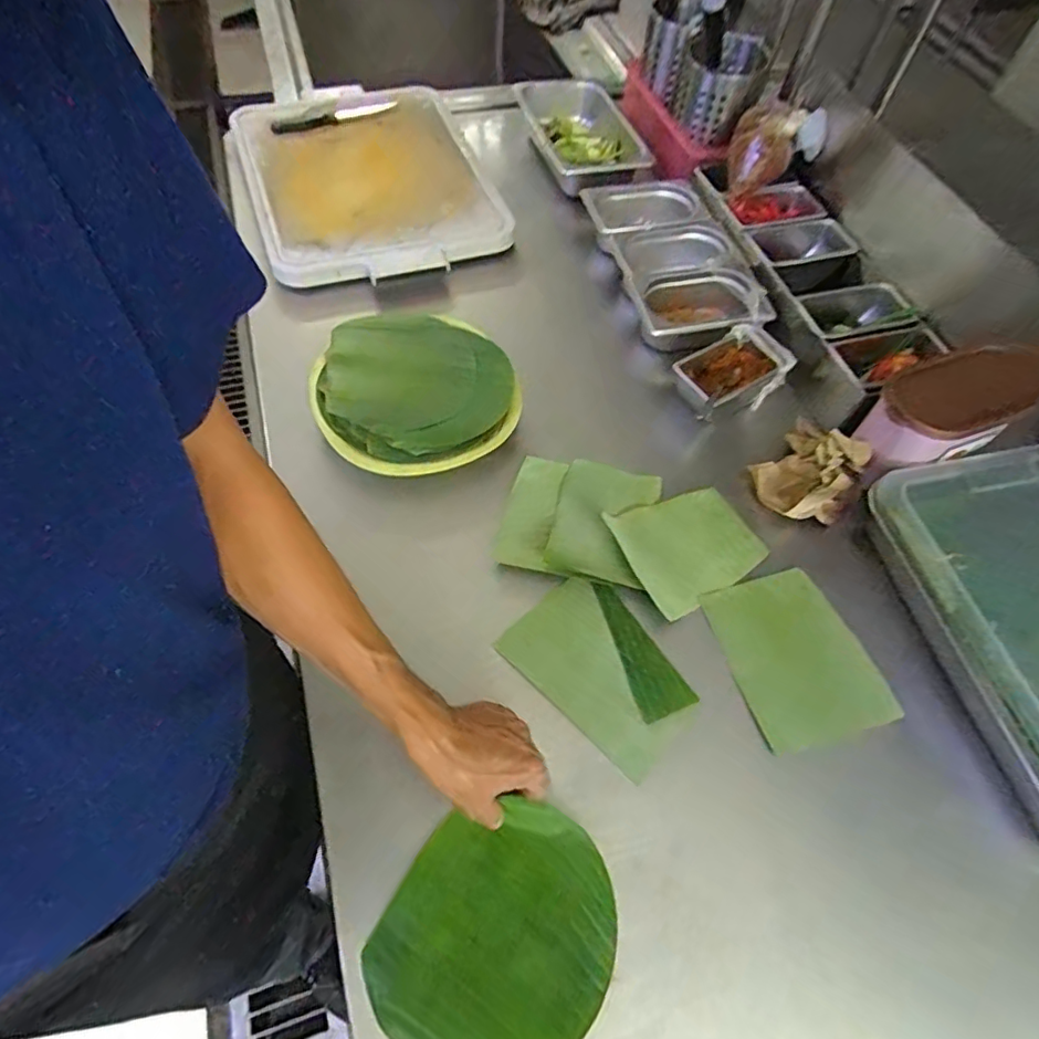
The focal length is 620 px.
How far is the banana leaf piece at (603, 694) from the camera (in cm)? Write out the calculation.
Endpoints: (535, 605), (673, 737)
Actual size ≈ 18.5 cm
Size in the image = √((673 - 535)² + (737 - 605)²) = 191 px
Distance from the camera = focal length · actual size / size in the image = 620 · 18.5 / 191 = 60.1 cm
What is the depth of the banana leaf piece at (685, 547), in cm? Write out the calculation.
Endpoints: (605, 513), (677, 620)
Actual size ≈ 13.7 cm
Size in the image = √((677 - 605)² + (620 - 513)²) = 129 px
Distance from the camera = focal length · actual size / size in the image = 620 · 13.7 / 129 = 65.8 cm
